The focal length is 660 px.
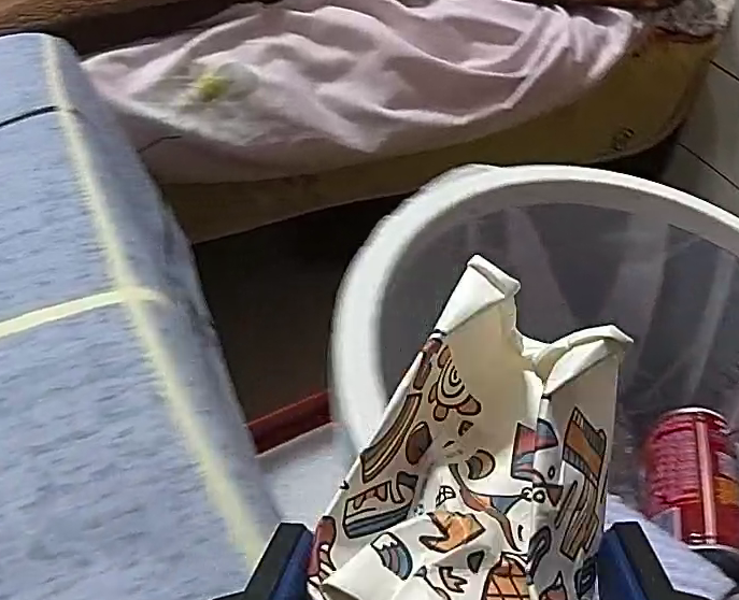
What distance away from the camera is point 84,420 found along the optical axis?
182 millimetres

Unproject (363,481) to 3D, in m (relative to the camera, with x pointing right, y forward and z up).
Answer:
(-0.001, 0.111, -0.031)

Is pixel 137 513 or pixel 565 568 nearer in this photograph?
pixel 565 568

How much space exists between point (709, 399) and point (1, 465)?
337 millimetres

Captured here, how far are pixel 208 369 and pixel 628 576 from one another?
0.536ft

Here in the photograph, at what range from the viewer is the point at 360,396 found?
0.628ft

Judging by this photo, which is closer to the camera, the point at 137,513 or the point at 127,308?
the point at 137,513

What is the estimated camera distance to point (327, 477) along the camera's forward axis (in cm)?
46.7

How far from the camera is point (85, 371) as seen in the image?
19.4 cm

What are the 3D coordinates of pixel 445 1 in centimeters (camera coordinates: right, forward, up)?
(7.2, 65.0, 31.8)

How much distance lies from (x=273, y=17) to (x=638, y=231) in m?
0.418

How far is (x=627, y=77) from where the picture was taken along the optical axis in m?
0.773

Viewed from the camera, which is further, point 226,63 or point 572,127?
point 572,127

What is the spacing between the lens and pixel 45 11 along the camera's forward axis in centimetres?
45.8

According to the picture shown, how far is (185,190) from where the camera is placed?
22.37 inches

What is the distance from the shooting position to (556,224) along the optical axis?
305 millimetres

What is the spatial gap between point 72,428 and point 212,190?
434 mm
